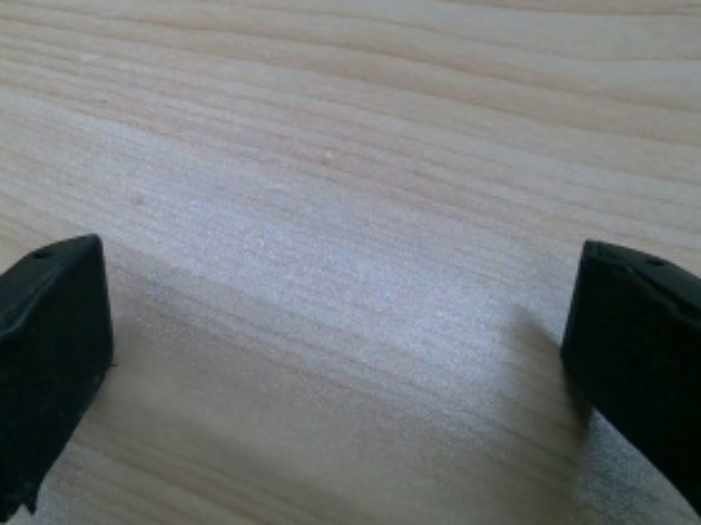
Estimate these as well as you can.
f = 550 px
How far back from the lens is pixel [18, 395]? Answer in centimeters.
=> About 6.0 cm.
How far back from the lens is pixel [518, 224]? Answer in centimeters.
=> About 11.6 cm.
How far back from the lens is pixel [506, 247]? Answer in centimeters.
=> About 11.4 cm.
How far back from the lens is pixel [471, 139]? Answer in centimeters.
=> About 12.5 cm.
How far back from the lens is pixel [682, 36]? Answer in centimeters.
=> About 14.5 cm.
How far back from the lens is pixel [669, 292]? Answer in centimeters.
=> About 7.5 cm.
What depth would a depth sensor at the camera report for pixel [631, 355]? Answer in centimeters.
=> About 8.0 cm.
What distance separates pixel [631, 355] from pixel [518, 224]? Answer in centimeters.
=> About 4.2 cm.
